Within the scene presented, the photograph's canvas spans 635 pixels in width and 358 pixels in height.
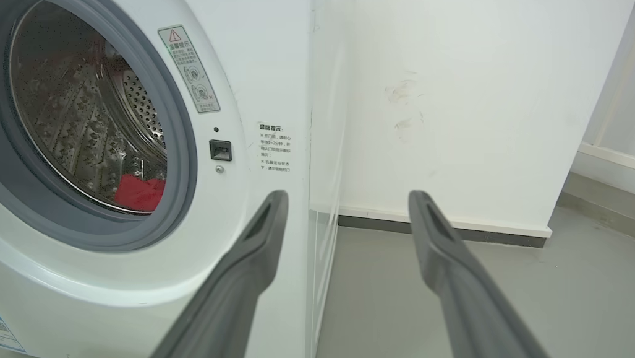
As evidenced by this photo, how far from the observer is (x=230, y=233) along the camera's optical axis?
0.378 m

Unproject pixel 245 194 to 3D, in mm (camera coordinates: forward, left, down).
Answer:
(340, 78, 17)

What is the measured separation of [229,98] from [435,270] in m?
0.281

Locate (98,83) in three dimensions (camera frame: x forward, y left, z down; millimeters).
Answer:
(666, 460, -201)

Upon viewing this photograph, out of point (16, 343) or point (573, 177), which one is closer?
point (16, 343)

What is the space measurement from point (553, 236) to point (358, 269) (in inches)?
28.70

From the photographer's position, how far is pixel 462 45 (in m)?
0.775

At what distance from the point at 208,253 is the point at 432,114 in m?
0.713

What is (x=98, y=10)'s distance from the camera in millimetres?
296

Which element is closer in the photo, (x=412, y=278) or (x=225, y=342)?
(x=225, y=342)

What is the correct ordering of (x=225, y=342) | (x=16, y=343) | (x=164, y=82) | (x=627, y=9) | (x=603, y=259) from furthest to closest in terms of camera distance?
(x=603, y=259)
(x=627, y=9)
(x=16, y=343)
(x=164, y=82)
(x=225, y=342)

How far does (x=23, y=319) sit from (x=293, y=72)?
634mm

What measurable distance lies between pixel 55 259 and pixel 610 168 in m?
1.858

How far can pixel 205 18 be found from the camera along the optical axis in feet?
0.873

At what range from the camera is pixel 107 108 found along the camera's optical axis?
2.223 feet

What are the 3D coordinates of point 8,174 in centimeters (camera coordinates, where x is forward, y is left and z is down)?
(44.5, 43.6, -0.7)

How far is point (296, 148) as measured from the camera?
11.94 inches

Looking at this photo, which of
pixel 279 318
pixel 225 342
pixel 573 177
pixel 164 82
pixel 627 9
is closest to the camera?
pixel 225 342

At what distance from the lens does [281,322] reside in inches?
16.38

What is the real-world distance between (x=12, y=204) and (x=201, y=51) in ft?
1.238

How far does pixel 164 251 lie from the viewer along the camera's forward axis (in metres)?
0.425

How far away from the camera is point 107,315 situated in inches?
18.69
